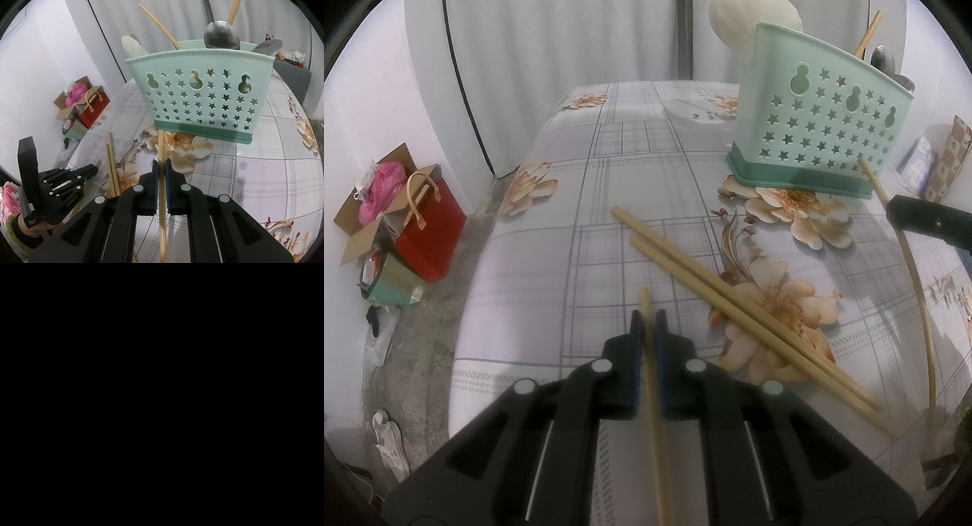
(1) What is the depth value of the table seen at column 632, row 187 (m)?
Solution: ~0.203 metres
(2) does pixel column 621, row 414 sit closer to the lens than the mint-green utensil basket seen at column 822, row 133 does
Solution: Yes
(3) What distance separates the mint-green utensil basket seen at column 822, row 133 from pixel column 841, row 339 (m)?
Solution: ~0.164 metres
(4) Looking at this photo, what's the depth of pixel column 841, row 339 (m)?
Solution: ~0.115 metres
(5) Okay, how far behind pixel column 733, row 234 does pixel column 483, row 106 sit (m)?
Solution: ~0.623 metres
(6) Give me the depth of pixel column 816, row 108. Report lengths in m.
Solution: ~0.137 metres
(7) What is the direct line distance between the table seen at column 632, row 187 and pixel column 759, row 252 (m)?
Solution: ~0.114 metres
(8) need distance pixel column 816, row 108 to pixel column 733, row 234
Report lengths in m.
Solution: ~0.128 metres
